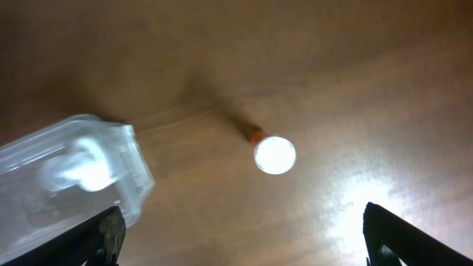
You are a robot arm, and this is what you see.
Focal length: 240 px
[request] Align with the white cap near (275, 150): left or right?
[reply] right
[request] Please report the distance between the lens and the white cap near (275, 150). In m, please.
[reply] 0.216
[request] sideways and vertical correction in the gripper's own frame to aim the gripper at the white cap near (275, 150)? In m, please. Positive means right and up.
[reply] (0.036, -0.033)
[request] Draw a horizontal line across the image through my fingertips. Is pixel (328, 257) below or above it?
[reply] below
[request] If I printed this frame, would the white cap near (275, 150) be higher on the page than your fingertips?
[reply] yes
